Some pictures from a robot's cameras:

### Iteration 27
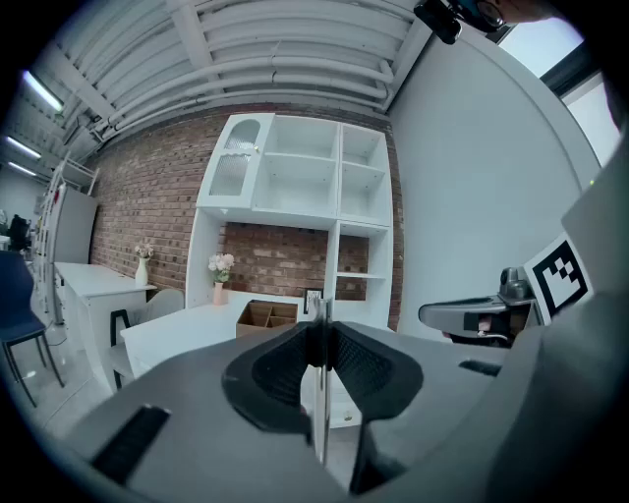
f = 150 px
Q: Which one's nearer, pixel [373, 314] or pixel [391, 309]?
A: Pixel [373, 314] is in front.
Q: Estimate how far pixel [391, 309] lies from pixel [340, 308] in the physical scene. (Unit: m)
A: I'd say 0.43 m.
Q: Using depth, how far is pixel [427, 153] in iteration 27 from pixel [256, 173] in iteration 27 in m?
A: Estimated: 1.11 m.

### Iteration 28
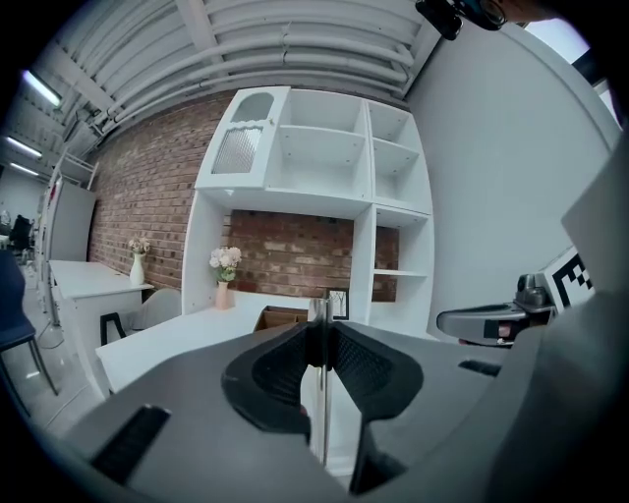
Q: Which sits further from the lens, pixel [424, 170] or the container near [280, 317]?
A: Pixel [424, 170] is the farther one.
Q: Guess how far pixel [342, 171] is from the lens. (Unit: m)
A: It's roughly 0.79 m from the lens.
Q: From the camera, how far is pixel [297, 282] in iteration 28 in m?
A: The camera is 0.79 m from pixel [297, 282] in iteration 28.

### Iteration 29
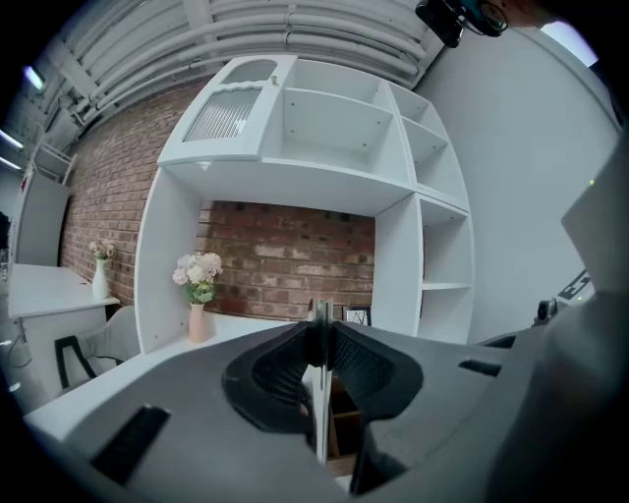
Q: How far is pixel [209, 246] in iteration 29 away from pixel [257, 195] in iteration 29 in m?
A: About 0.31 m apart.
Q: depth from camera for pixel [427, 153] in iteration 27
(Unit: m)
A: Pixel [427, 153] in iteration 27 sits about 0.78 m away.
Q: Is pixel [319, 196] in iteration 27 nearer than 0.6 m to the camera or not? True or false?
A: False
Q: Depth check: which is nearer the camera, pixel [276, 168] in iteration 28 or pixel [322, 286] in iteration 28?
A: I'd say pixel [276, 168] in iteration 28.
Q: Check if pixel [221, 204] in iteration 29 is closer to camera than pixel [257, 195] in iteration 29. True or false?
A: False
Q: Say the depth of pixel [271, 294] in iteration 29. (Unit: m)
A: Maybe 0.56 m.
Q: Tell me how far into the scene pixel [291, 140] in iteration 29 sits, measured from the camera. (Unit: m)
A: It's about 0.57 m away.
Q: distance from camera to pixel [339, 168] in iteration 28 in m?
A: Estimated at 0.79 m.
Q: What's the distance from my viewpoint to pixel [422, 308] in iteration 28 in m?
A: It's roughly 0.53 m from the lens.
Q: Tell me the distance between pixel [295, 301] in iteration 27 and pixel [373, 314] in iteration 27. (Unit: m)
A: Roughly 0.46 m.
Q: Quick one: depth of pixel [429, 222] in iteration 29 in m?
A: Roughly 0.50 m.
